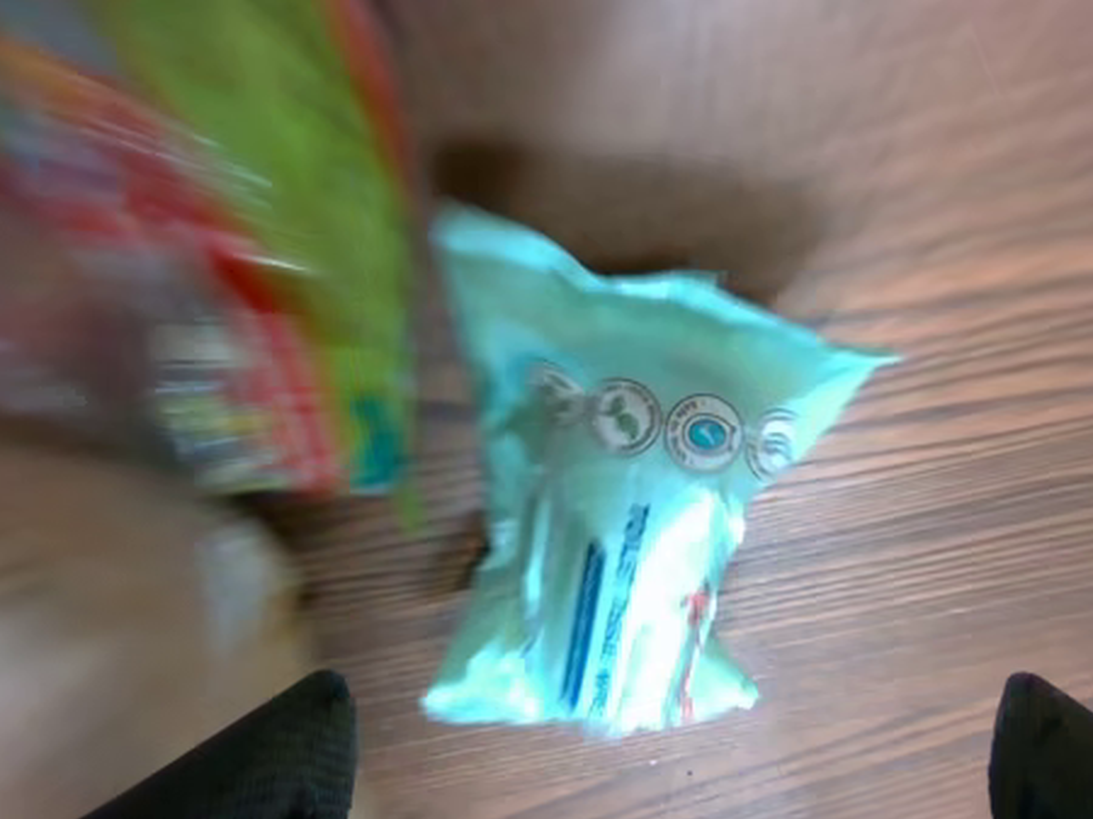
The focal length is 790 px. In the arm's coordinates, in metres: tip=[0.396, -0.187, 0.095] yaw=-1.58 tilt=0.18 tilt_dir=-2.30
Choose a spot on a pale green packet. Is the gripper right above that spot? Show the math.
Pale green packet: at (657, 394)
Going straight down, the gripper lands at: (618, 454)
Gap right in the picture: about 0.007 m
Gap up in the picture: about 0.010 m
Picture right, in the arm's axes = (cos(yaw), sin(yaw)) = (cos(-1.58), sin(-1.58)) = (-0.009, -1.000)
Picture up, in the arm's axes = (-sin(yaw), cos(yaw)) = (1.000, -0.009)
Move = gap right * picture right + gap up * picture up = 0.007 * (-0.009, -1.000) + 0.010 * (1.000, -0.009) = (0.010, -0.007) m
New position = tip + move = (0.396, -0.187) + (0.010, -0.007) = (0.406, -0.194) m
Distance to move = sqrt(0.010^2 + (-0.007)^2) = 0.012 m
Lined up (within 0.02 m)? 0.012 < 0.02, so yes
